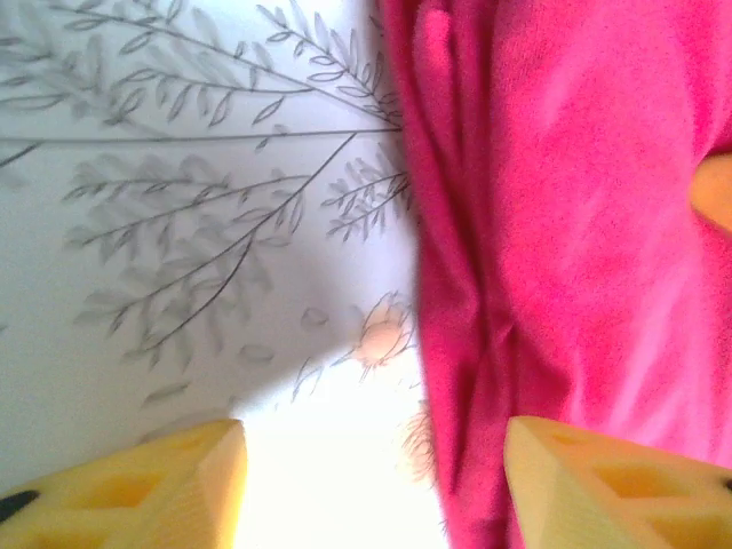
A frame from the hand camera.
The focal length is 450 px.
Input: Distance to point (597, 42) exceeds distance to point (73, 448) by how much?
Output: 31 mm farther.
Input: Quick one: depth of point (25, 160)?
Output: 71 mm, roughly.
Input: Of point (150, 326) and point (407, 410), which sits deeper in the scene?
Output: Point (407, 410).
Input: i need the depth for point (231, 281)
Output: Point (231, 281) sits about 92 mm away.
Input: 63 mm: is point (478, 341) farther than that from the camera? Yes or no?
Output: yes
